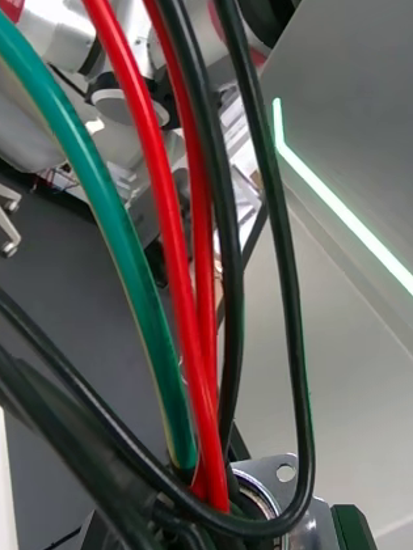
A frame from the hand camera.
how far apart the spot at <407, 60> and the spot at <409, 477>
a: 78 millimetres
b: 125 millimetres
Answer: b
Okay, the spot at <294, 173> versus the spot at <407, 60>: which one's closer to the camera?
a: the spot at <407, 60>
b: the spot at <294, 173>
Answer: a
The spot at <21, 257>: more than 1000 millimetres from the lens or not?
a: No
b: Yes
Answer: b
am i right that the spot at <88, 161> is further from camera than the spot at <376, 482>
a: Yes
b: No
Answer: b
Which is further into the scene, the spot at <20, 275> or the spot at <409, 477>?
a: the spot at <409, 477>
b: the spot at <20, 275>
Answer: b
